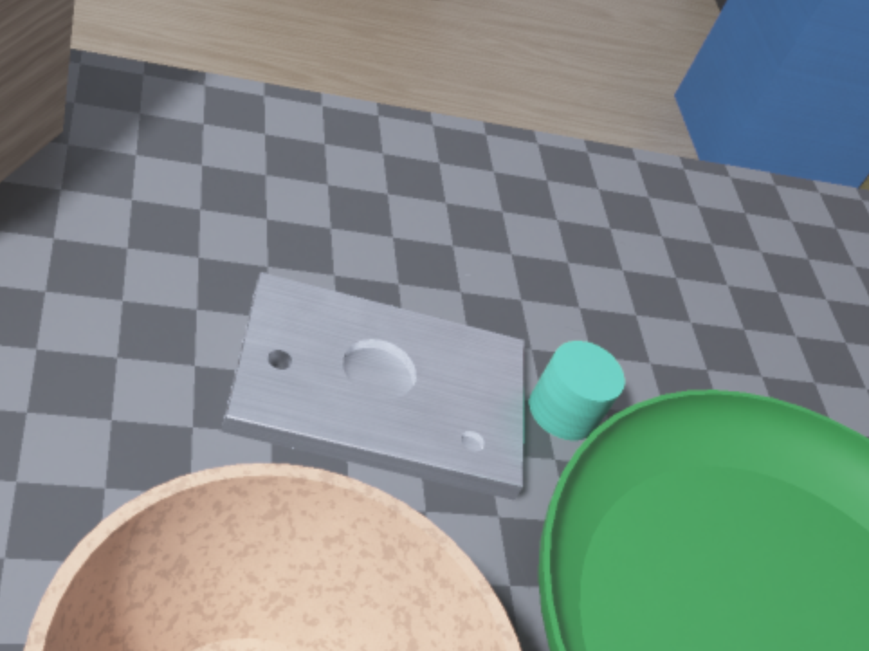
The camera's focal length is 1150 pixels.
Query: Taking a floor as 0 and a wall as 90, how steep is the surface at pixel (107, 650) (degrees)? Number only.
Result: 62
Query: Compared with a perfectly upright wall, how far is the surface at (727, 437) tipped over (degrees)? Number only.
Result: 56
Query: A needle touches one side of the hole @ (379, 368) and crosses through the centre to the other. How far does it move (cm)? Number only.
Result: 3.0
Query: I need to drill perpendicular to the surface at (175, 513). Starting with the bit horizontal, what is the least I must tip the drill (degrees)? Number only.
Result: 14
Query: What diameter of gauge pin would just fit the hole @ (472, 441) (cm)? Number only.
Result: 0.9
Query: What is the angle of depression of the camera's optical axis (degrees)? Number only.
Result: 45
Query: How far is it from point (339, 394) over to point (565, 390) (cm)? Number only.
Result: 9.0
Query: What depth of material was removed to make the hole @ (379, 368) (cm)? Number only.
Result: 0.5
